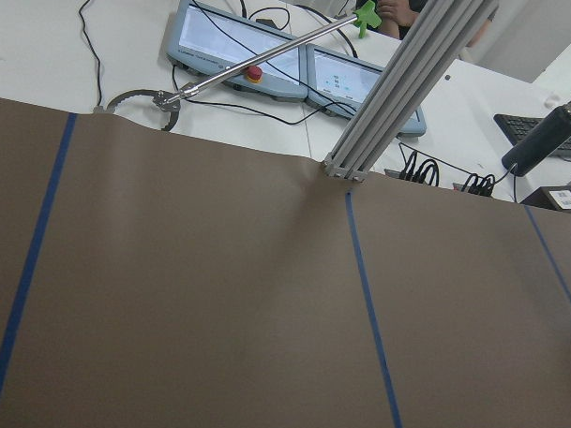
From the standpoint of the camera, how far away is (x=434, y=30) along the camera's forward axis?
0.491m

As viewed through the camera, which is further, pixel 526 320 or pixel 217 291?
pixel 526 320

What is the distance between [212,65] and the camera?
86.7 cm

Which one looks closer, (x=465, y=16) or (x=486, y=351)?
(x=465, y=16)

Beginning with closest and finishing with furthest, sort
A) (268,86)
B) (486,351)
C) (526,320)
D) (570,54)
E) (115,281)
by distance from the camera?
(115,281) < (486,351) < (526,320) < (268,86) < (570,54)

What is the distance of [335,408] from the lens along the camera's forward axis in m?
0.474

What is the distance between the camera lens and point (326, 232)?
61.6 centimetres

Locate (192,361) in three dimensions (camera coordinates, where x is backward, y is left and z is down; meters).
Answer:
(-0.449, 0.095, 0.151)

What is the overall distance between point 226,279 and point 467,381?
1.096 ft

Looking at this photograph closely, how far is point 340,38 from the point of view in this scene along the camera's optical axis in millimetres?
1168

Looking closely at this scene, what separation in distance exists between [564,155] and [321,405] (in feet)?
3.780

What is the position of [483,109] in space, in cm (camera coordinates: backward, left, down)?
(-124.7, -56.7, -30.1)

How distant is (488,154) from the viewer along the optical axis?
1.107 metres

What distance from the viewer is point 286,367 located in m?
0.481

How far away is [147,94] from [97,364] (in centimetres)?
50.2

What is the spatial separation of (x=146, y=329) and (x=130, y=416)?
0.275 ft

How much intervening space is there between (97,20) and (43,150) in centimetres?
46.6

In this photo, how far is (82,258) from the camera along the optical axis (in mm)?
470

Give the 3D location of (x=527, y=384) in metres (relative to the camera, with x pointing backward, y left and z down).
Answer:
(-0.588, -0.327, 0.231)

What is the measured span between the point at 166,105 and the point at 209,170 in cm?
22.6

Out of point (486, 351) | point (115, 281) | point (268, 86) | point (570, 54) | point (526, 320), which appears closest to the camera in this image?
point (115, 281)

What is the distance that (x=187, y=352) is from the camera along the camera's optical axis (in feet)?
1.485
